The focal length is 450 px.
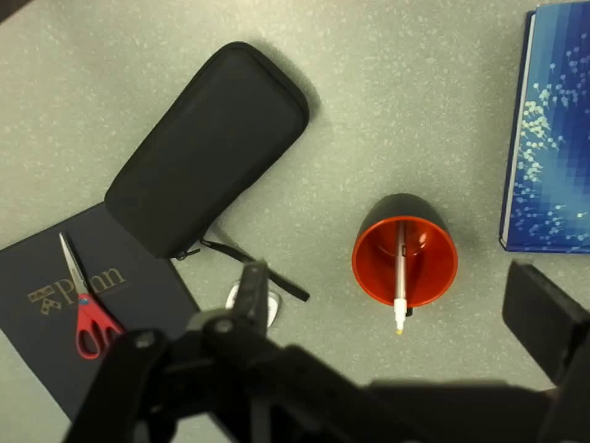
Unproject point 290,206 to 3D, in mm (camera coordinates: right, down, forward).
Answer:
(-5, -16, 481)

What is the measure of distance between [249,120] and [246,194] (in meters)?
0.107

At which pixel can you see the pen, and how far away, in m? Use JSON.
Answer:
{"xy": [400, 277], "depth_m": 0.403}

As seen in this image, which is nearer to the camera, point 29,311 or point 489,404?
point 489,404

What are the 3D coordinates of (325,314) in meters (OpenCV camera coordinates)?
(0.035, 0.108, 0.524)

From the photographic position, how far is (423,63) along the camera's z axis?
402mm

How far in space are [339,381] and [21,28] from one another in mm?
526

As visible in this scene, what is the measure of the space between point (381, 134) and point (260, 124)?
0.391 feet

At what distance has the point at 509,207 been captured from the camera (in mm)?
404

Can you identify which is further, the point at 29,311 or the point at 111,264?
the point at 29,311

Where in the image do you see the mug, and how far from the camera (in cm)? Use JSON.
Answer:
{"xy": [431, 267], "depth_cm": 42.6}

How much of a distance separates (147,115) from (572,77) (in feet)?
1.279

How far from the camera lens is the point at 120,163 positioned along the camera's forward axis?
0.501 meters

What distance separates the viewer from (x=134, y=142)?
48.7 centimetres

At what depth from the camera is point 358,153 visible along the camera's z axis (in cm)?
44.5

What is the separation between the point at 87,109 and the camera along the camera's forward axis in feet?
1.586

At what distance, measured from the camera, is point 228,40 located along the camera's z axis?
1.403 ft

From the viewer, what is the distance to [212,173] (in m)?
0.422

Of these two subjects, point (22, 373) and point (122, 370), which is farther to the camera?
point (22, 373)
